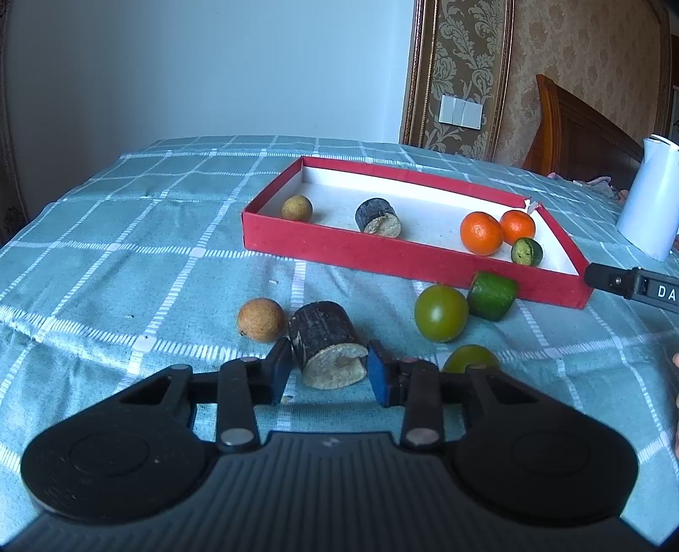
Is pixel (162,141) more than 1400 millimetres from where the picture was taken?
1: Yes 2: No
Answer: 2
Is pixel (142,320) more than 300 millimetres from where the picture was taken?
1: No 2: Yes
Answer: 1
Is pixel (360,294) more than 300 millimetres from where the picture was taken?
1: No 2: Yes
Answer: 1
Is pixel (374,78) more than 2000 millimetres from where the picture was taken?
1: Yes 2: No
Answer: 2
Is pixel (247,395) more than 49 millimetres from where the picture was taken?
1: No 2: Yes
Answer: 2
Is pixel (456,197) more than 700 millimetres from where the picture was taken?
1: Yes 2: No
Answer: 2
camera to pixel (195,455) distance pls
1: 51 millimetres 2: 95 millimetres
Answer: 1
